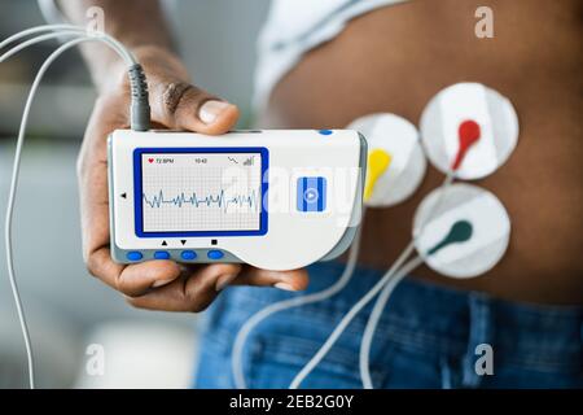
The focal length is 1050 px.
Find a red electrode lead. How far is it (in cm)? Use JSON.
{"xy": [465, 140], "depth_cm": 58.1}
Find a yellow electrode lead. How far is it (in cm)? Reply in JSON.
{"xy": [376, 169], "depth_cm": 58.0}
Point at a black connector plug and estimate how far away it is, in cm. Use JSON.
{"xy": [139, 99], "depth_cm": 50.0}
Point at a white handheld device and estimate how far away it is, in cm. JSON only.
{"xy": [236, 195], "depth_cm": 49.5}
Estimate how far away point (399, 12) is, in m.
0.592
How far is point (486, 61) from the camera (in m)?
0.584
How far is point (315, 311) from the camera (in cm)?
62.0
